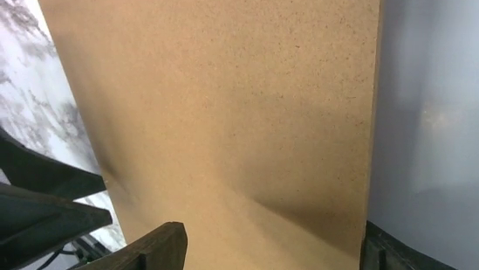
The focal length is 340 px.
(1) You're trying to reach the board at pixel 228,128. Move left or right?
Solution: left
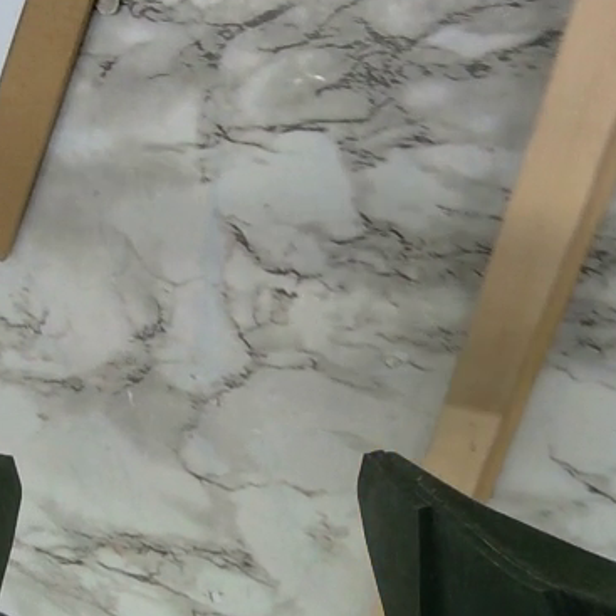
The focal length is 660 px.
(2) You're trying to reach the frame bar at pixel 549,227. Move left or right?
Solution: right
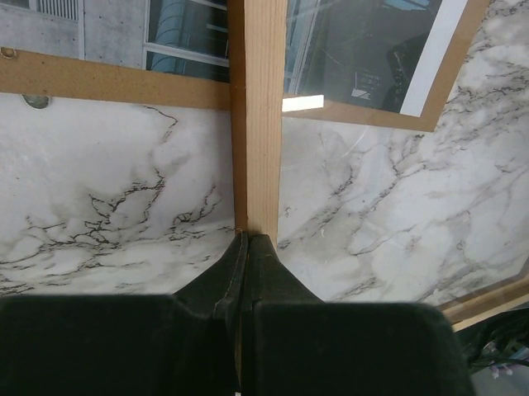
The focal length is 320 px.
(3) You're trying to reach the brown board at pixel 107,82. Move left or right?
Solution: left
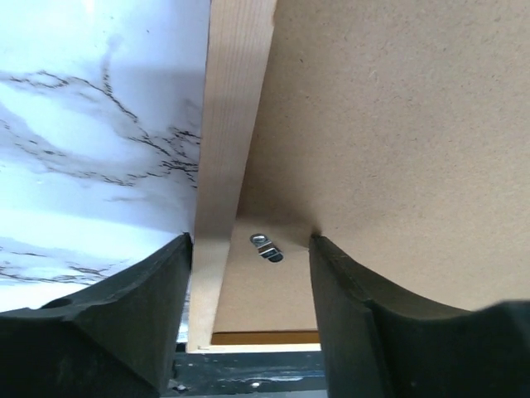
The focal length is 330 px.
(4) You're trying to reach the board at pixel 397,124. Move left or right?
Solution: right
